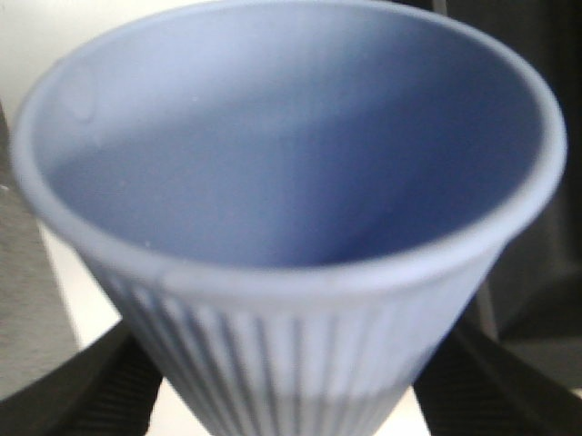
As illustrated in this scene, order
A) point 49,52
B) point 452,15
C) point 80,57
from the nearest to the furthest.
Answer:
1. point 80,57
2. point 452,15
3. point 49,52

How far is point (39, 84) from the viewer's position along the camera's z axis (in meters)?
0.076

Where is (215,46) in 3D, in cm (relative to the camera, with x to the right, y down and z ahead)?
(-1.9, -4.0, 11.0)

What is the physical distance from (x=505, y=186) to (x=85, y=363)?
0.084 meters

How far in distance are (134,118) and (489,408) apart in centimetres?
9.4

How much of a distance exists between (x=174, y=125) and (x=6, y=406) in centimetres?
6.8

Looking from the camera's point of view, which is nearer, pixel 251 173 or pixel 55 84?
pixel 55 84

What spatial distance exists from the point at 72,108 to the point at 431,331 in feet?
0.247

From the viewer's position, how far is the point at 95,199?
0.294 feet

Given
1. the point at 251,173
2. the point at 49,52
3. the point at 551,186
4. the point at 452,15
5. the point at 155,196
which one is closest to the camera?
the point at 551,186

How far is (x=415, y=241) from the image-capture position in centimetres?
11.9

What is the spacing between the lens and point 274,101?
0.124 meters

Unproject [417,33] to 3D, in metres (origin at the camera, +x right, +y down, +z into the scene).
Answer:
(0.028, -0.040, 0.102)

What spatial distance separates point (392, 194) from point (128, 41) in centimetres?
7.6

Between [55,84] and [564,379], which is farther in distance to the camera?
[564,379]

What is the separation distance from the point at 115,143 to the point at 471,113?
0.250 feet

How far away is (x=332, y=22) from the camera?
0.111m

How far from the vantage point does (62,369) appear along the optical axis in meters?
0.081

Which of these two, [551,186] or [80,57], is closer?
[551,186]

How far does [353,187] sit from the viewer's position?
0.437 feet

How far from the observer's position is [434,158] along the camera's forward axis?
108 mm

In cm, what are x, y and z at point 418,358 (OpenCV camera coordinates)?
(2.2, 2.7, 8.1)

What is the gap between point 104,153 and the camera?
0.308 ft
